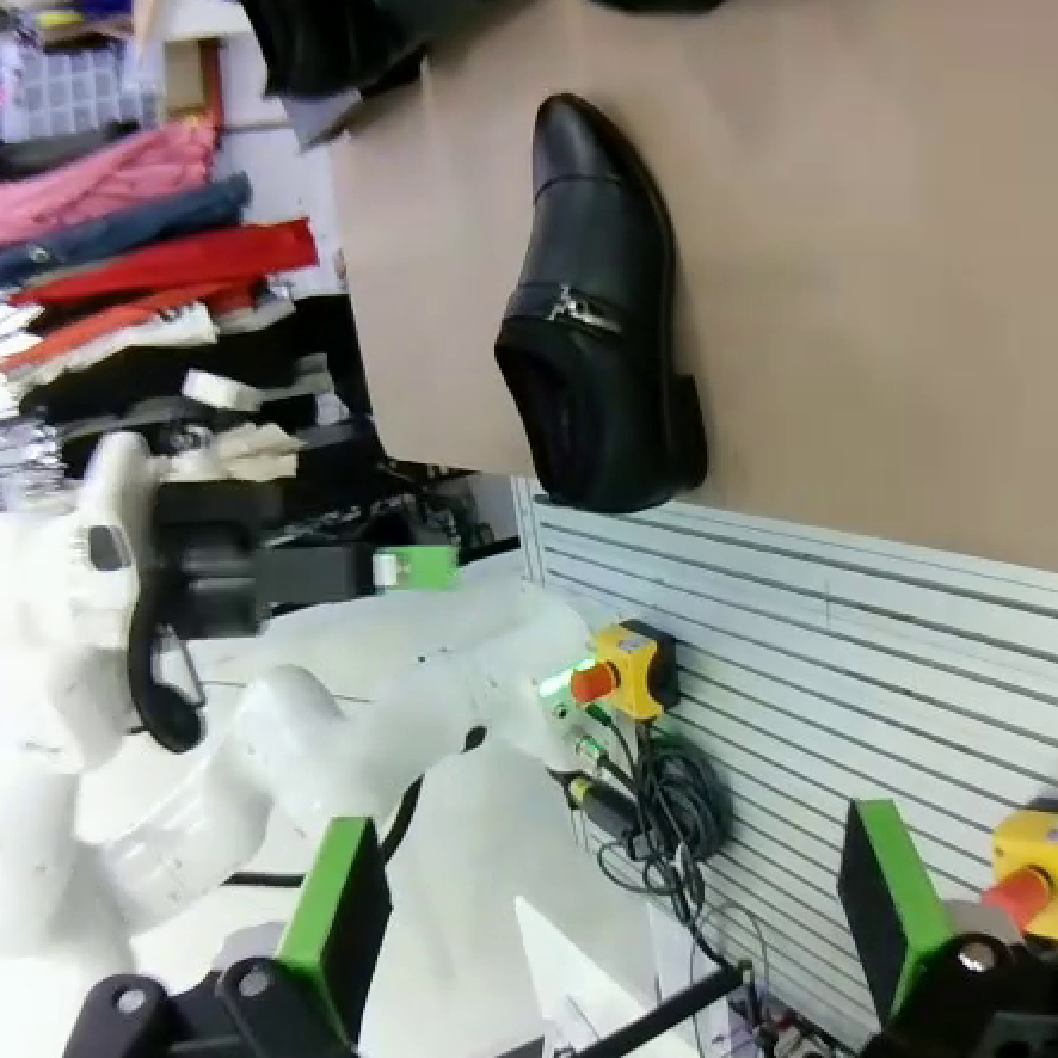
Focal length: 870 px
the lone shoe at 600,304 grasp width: 10.5 cm
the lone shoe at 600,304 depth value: 47.8 cm
